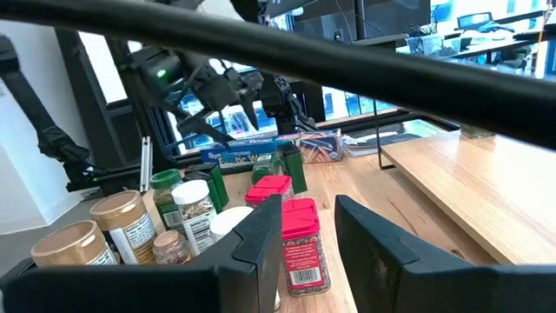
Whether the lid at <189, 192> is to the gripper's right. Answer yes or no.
No.
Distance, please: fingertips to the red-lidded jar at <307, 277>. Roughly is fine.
21 centimeters.
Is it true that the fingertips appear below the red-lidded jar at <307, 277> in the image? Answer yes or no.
No.
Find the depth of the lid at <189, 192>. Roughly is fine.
34 centimeters.
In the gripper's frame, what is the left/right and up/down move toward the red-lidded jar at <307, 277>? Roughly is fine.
1 centimeter right, 16 centimeters down.
